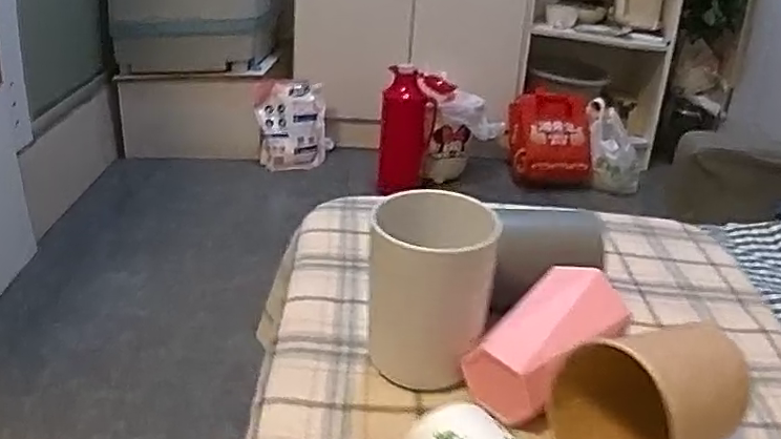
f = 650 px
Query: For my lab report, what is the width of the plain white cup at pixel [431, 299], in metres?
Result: 0.067m, roughly.
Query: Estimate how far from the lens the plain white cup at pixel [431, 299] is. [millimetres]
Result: I'd estimate 342mm.
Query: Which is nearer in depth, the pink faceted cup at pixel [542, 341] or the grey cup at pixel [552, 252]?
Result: That would be the pink faceted cup.
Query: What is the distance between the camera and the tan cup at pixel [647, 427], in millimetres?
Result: 363mm.
